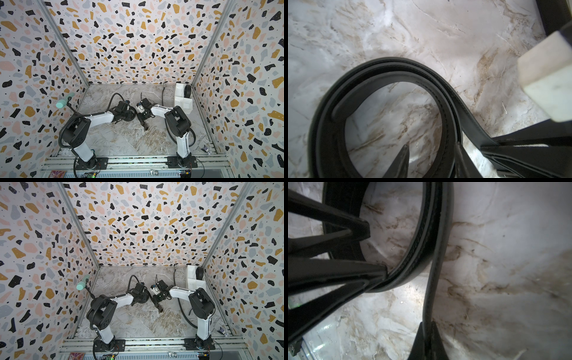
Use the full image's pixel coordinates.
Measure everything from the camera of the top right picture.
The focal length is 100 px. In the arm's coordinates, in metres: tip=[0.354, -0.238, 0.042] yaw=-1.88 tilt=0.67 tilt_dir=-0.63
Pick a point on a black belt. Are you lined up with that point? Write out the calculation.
Black belt: pixel (448, 98)
Spot straight below the gripper: (423, 141)
Offset right in the image ≈ 0.020 m
Offset up in the image ≈ 0.046 m
Image right, in the arm's axes = (cos(yaw), sin(yaw)) = (cos(-1.88), sin(-1.88)) = (-0.304, -0.953)
Image up, in the arm's axes = (-sin(yaw), cos(yaw)) = (0.953, -0.304)
Move = offset right * image right + offset up * image up = 0.020 * (-0.304, -0.953) + 0.046 * (0.953, -0.304) = (0.038, -0.033) m
Target = tip + move = (0.354, -0.238) + (0.038, -0.033) = (0.392, -0.271) m
Distance to move = sqrt(0.038^2 + (-0.033)^2) = 0.050 m
Lined up (within 0.02 m)? 0.050 >= 0.02, so no
